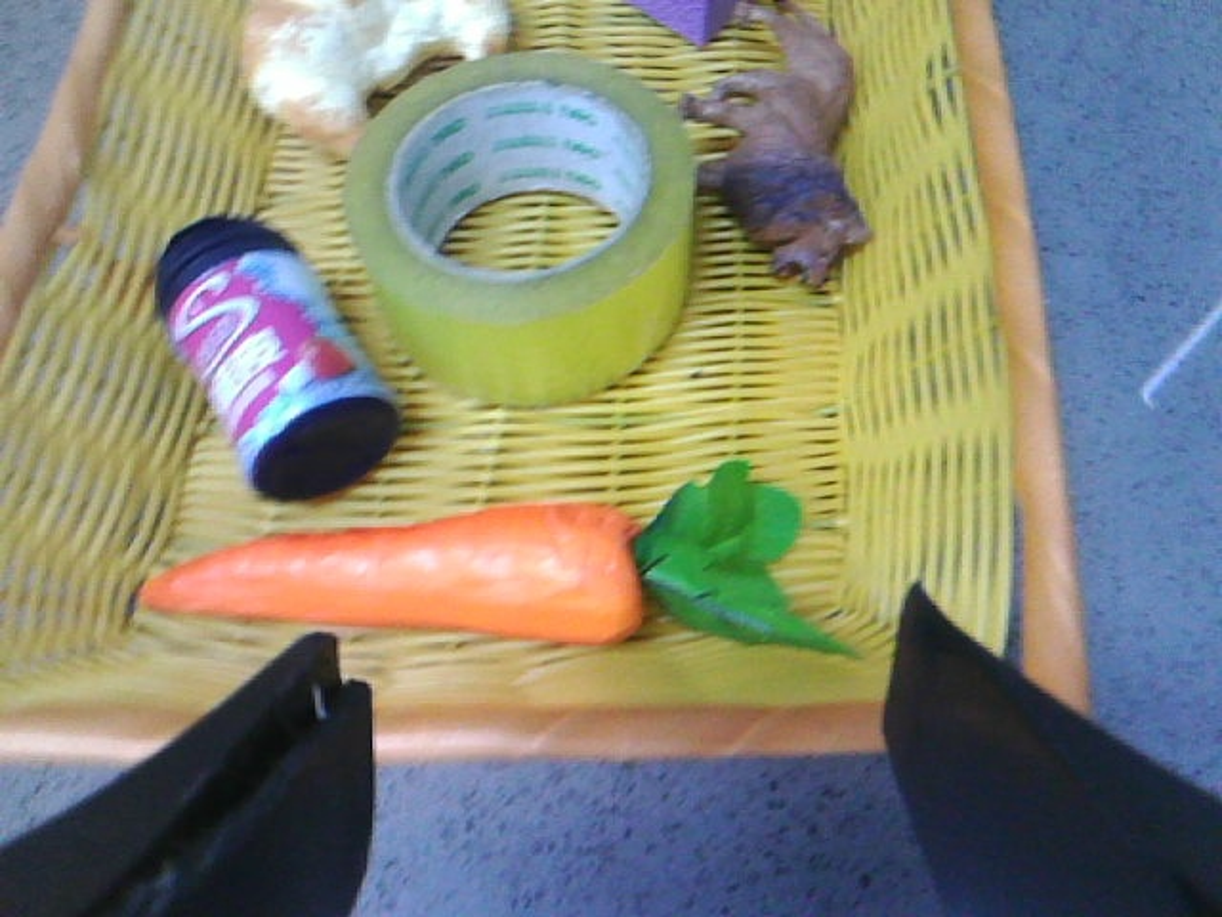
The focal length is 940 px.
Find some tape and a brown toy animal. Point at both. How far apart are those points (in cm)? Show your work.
Tape: at (489, 128), depth: about 33.1 cm
Brown toy animal: at (778, 180), depth: about 32.3 cm
Difference in the image plane: about 10.2 cm
Depth difference = 33.1 - 32.3 = 0.8 cm
Total distance = sqrt(difference in the image plane^2 + depth difference^2) = sqrt(10.2^2 + 0.8^2) = 10.2 cm
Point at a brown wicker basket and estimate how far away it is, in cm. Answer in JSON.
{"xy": [888, 392], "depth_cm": 29.6}
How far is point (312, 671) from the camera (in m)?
0.100
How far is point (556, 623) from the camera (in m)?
0.245
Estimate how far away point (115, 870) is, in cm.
6.8
